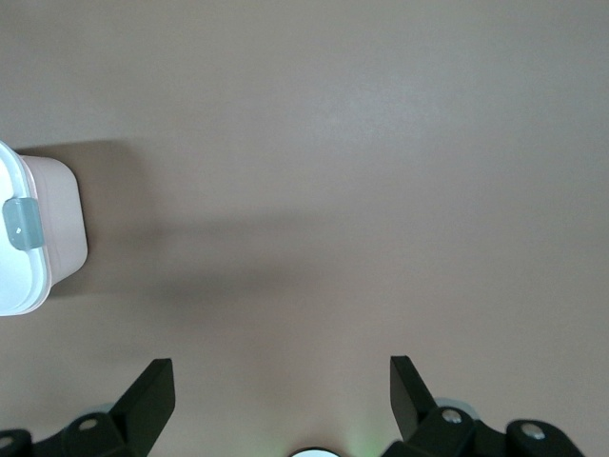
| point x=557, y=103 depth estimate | 22.1 inches. |
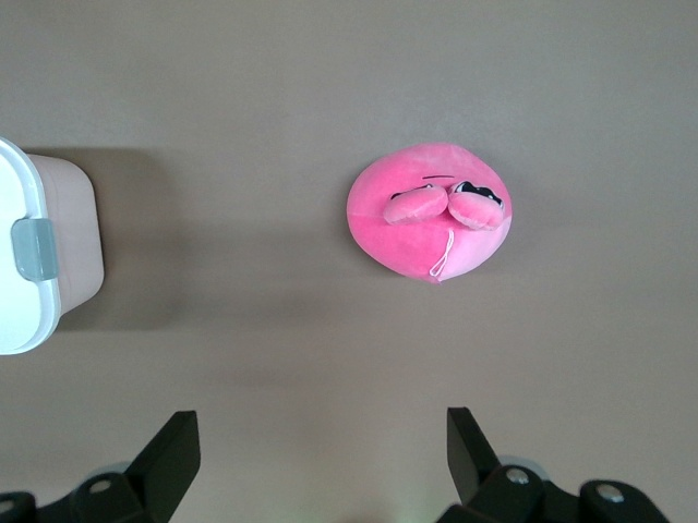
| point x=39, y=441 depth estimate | 25.4 inches. |
